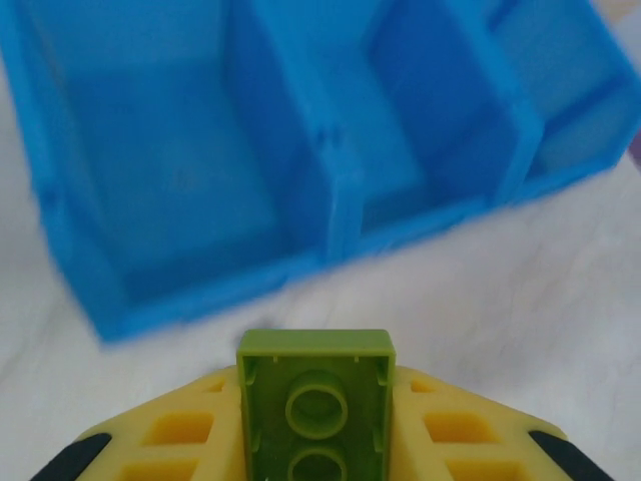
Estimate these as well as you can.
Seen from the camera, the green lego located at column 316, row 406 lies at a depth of 3.2 inches.
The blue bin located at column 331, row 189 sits 8.8 inches from the camera.
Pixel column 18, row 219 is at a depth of 10.7 inches.
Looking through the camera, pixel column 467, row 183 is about 13.2 inches away.
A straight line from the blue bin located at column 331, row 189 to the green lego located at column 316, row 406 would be 6.1 inches long.
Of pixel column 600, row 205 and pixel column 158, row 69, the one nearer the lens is pixel column 158, row 69.
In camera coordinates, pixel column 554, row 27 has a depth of 15.0 inches.
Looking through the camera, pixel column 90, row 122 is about 12.0 inches away.
